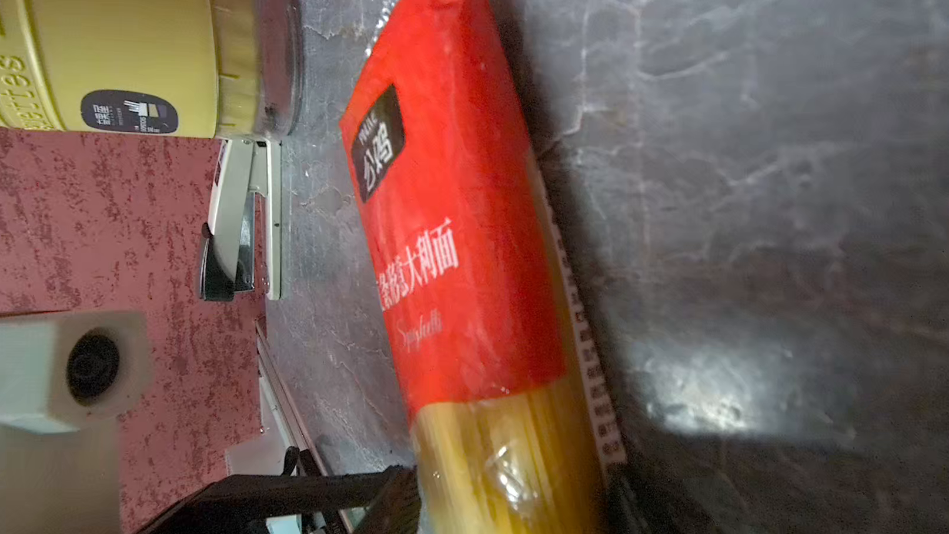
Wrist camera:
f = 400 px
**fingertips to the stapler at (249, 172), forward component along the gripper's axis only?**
252 millimetres.

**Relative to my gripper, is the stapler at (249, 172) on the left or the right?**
Left.

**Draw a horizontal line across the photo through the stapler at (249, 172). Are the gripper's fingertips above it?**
No.

